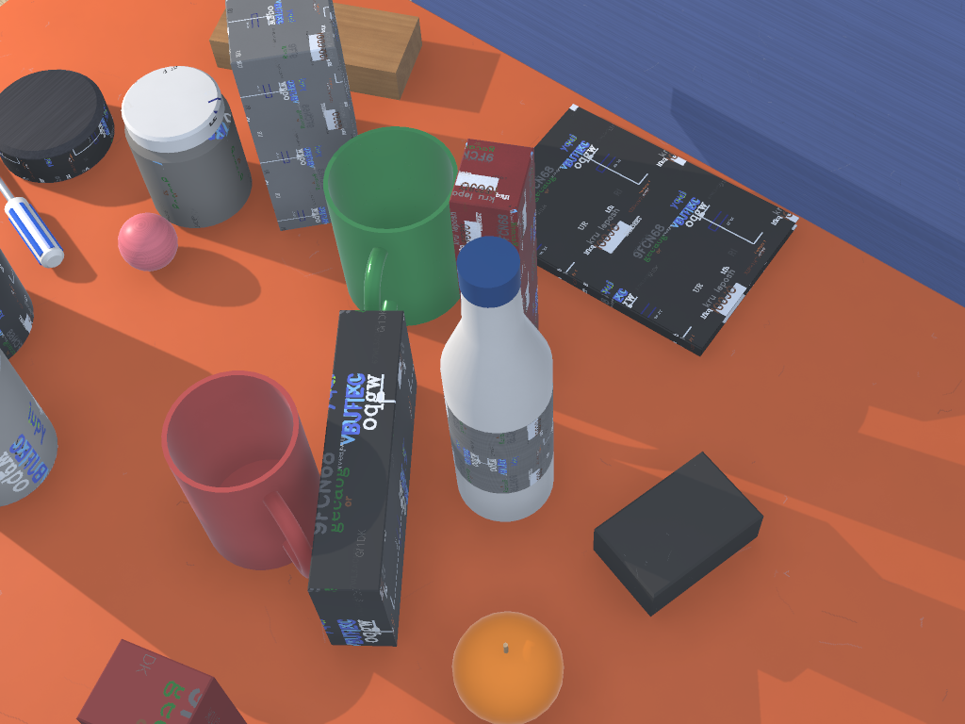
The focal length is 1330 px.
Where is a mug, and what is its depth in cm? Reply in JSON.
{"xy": [390, 197], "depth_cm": 89.8}
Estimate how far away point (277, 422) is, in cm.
78.9
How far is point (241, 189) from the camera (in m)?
0.929
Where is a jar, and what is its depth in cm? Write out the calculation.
Position in the image: (187, 146)
Edge pixels: (155, 70), (220, 223)
Apparent span = sqrt((220 - 155)^2 + (223 - 70)^2) = 166 px
Real span ≈ 11.1 cm
Depth = focal length * real span / apparent span = 1330 * 11.1 / 166 = 88.9 cm
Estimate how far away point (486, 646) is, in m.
0.714
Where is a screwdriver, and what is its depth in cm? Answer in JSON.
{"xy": [32, 229], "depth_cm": 92.3}
